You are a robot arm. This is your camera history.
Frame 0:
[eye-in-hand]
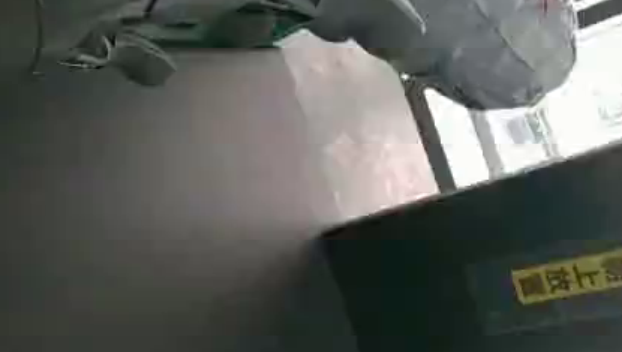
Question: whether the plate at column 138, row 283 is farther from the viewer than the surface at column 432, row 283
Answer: no

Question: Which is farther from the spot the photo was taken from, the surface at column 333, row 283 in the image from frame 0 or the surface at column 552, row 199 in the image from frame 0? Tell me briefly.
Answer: The surface at column 333, row 283 in the image from frame 0 lies farther out.

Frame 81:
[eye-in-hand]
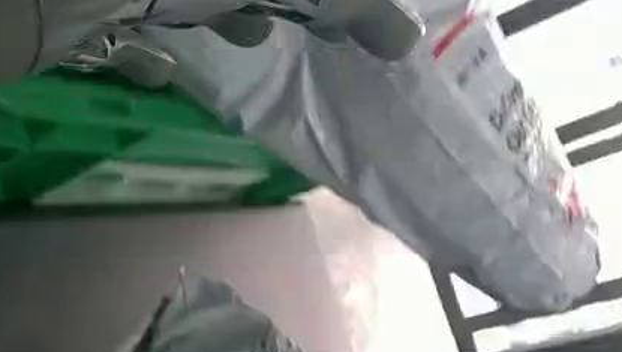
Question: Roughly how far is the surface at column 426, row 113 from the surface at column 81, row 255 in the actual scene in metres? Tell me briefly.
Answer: ~0.174 m

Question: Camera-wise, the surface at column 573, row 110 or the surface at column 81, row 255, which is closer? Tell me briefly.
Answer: The surface at column 81, row 255 is in front.

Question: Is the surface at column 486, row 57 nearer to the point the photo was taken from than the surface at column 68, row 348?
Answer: yes

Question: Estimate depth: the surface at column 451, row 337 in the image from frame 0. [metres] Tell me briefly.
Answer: It's about 0.406 m away.

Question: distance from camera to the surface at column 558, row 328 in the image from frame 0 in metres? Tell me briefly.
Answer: Maybe 0.376 m.

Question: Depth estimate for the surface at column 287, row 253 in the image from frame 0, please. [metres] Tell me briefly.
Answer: About 0.429 m from the camera.

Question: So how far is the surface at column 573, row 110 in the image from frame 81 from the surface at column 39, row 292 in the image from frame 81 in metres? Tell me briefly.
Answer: Close to 2.731 m.

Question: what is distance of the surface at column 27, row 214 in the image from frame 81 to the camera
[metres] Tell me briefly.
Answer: Maybe 0.273 m.

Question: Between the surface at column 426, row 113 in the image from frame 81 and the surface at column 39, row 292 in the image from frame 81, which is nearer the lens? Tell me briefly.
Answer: The surface at column 426, row 113 in the image from frame 81 sits closer.

